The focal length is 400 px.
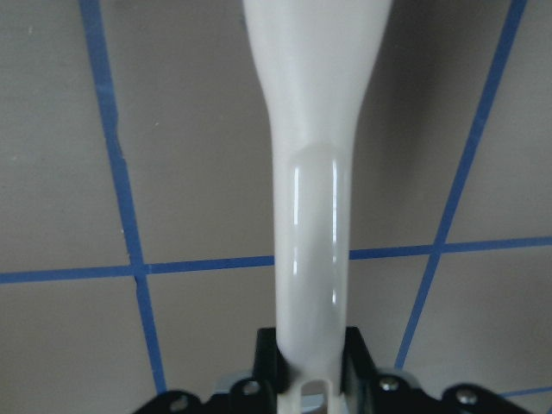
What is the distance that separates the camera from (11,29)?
0.205 meters

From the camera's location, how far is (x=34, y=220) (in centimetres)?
26.7

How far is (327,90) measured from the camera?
0.326 ft

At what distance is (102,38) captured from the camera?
0.699 ft

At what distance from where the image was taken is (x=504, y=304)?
38.5 centimetres

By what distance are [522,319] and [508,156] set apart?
8.00 inches

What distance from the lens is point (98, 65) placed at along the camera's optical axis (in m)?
0.220

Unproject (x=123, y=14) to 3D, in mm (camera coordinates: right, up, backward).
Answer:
(-80, 101, -208)

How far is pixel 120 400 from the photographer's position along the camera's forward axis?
385 millimetres

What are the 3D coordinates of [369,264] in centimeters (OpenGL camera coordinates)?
(7.6, -4.6, -33.1)

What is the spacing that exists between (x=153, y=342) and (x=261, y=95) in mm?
234

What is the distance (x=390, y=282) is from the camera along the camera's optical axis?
0.346m

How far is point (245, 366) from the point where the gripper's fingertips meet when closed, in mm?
246

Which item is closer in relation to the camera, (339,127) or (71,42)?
(339,127)

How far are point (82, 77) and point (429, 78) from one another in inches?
8.10

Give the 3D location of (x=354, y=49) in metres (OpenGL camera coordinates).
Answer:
(0.019, 0.039, -0.098)

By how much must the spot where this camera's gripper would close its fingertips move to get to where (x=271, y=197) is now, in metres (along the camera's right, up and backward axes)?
(-0.016, 0.066, -0.122)

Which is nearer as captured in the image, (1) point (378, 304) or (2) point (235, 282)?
(2) point (235, 282)

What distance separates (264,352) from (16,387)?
0.336 meters

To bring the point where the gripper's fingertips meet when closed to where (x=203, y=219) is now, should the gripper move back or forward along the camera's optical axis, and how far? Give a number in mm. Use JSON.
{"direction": "forward", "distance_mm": 124}

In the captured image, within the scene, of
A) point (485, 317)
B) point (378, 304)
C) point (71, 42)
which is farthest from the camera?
point (485, 317)

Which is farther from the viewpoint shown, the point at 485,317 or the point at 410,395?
the point at 485,317

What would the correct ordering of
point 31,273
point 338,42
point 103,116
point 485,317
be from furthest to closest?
point 485,317, point 31,273, point 103,116, point 338,42

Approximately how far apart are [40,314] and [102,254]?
0.080 meters

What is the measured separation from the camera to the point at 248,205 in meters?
0.284

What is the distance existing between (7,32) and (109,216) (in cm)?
12.1

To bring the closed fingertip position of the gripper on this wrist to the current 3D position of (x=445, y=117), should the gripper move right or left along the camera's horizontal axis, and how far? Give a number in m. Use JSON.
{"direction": "right", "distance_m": 0.100}
